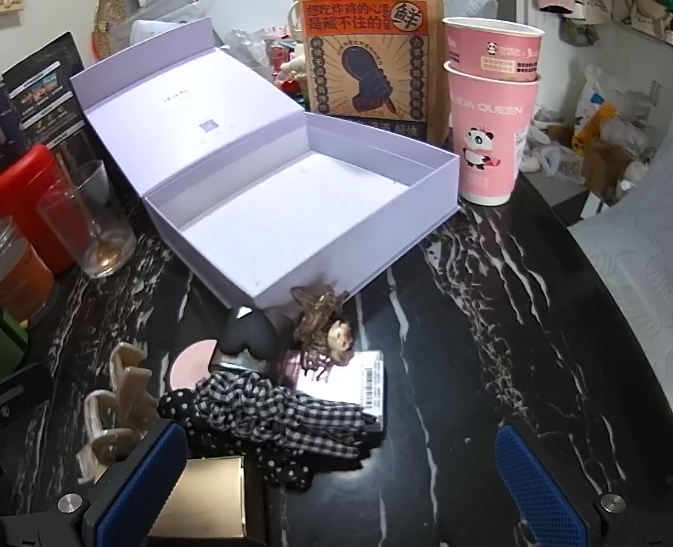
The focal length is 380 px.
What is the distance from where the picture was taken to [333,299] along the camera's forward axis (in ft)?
0.773

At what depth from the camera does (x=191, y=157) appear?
1.236 feet

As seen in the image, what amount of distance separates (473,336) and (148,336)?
0.260 meters

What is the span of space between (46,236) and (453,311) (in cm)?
44.5

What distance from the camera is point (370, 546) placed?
0.525ft

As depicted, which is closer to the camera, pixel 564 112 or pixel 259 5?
pixel 259 5

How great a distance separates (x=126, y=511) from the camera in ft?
0.209

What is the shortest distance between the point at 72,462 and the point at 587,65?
247.1 centimetres

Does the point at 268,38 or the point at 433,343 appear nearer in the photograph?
the point at 433,343

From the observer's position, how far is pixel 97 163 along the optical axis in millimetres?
334

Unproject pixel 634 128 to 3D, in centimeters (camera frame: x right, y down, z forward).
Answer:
(142.0, -74.8, 128.5)

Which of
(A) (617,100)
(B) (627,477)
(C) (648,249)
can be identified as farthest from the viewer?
(A) (617,100)

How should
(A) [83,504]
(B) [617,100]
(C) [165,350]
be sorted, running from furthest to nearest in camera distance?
(B) [617,100], (C) [165,350], (A) [83,504]

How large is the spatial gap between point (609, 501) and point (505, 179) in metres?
0.318

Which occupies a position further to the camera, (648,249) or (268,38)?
(268,38)

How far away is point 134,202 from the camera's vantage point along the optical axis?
1.543ft

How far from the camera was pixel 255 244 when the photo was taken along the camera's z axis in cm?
34.7

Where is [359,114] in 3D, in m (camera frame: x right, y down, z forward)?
(0.026, -0.188, 0.412)

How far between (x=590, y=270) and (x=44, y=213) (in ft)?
1.670

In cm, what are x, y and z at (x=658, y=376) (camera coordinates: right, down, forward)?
(53.0, 15.2, 43.0)

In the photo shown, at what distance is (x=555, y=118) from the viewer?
70.57 inches

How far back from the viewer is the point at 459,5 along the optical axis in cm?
51.4

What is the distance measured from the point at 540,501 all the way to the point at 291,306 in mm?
196
